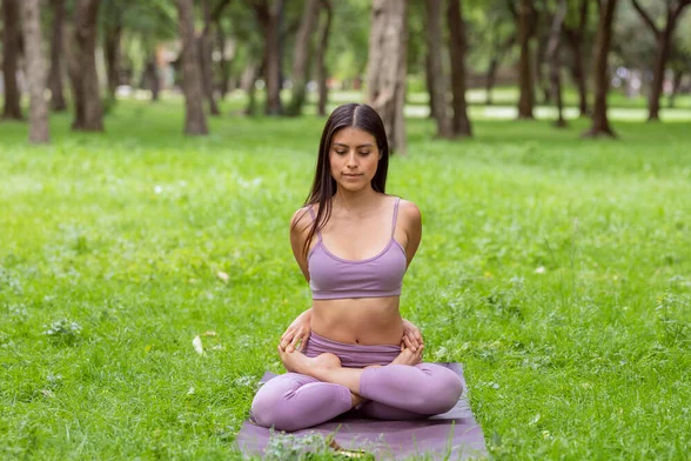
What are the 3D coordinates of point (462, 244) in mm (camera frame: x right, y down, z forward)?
(1080, 125, 9115)

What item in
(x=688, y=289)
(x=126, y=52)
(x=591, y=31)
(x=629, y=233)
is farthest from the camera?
(x=126, y=52)

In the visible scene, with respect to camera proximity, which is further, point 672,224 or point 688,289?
point 672,224

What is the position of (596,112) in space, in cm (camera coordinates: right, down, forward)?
(589, -277, 2314)

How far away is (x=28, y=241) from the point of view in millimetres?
9046

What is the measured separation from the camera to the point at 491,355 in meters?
5.69

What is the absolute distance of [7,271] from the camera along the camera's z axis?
7760mm

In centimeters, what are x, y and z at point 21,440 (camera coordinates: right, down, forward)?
(-138, 90, 422)

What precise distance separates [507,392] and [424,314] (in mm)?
1627

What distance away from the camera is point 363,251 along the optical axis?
4.69 m

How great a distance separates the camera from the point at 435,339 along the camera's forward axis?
607 cm

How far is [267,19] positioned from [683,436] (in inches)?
1304

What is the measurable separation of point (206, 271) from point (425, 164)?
7160 mm

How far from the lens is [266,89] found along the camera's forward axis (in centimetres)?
3641

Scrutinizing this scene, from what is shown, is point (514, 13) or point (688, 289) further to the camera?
point (514, 13)

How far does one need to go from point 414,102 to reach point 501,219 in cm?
4536

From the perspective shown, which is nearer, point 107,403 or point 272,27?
point 107,403

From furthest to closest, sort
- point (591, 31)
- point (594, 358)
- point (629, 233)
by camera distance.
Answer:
1. point (591, 31)
2. point (629, 233)
3. point (594, 358)

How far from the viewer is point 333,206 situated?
4848 millimetres

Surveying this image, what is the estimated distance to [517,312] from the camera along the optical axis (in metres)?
6.65

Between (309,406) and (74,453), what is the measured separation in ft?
3.27

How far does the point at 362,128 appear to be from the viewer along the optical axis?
462 centimetres

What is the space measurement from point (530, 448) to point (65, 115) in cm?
3118
